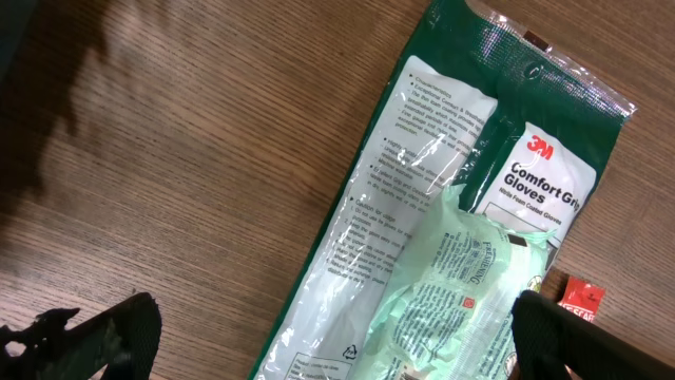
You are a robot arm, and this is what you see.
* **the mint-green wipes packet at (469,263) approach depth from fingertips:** 0.048 m
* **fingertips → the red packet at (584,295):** 0.183 m
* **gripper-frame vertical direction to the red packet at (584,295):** Down
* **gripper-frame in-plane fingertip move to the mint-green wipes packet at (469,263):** Right 0.057 m, down 0.021 m
